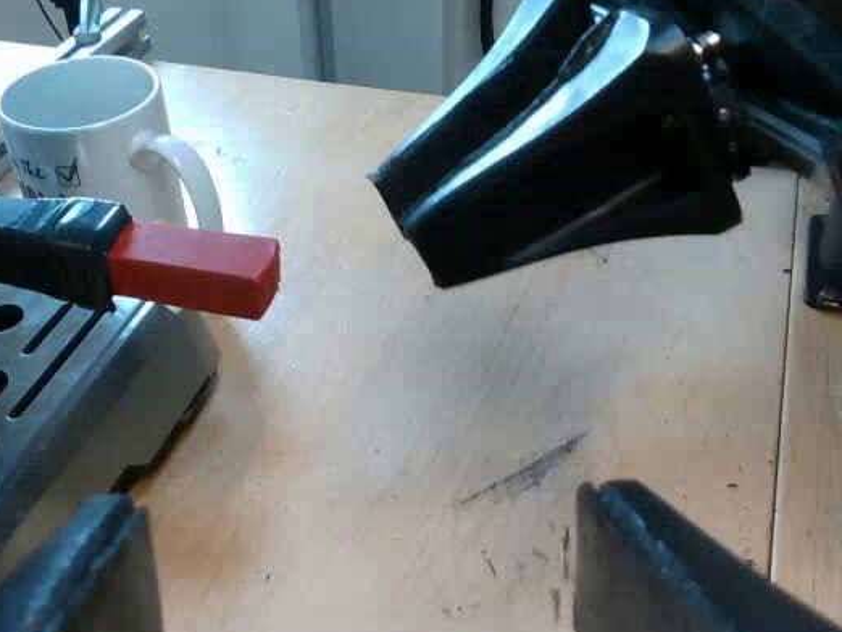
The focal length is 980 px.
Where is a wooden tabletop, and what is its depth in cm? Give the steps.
Position in the image: (455, 450)
Endpoints: (217, 388), (779, 424)
Span in the image = √((779 - 217)² + (424 - 388)²) = 563 px
True span ≈ 24.6 cm
Depth = focal length · true span / span in the image = 980 · 24.6 / 563 = 42.8 cm
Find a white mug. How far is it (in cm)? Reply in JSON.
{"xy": [84, 128], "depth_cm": 45.7}
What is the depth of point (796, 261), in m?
0.501
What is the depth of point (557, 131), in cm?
22.5
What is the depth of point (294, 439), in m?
0.428
